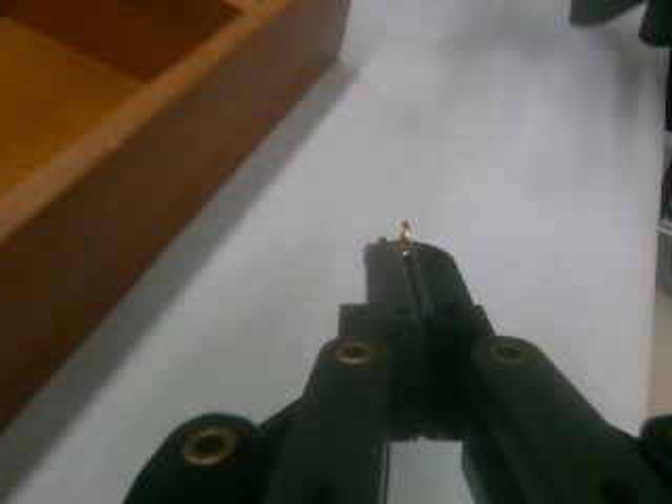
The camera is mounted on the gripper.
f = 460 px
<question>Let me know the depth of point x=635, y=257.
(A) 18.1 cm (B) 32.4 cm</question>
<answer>A</answer>
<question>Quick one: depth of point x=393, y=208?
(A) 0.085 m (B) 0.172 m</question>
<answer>B</answer>
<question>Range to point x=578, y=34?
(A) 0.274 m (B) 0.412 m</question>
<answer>A</answer>
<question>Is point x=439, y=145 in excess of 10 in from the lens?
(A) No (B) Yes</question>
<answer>A</answer>
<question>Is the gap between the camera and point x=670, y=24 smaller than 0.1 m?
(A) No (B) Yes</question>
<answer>A</answer>
